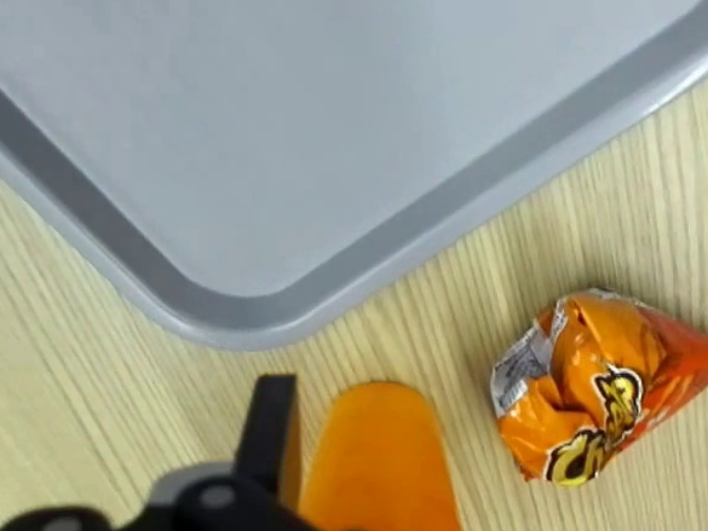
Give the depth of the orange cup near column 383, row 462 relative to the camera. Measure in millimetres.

364 mm

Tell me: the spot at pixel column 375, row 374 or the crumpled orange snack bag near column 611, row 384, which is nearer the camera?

the crumpled orange snack bag near column 611, row 384

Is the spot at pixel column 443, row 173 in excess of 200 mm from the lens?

yep

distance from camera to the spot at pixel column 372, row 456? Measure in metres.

0.368 m

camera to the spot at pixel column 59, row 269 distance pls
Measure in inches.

15.9 in

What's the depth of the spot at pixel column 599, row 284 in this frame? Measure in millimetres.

394 mm

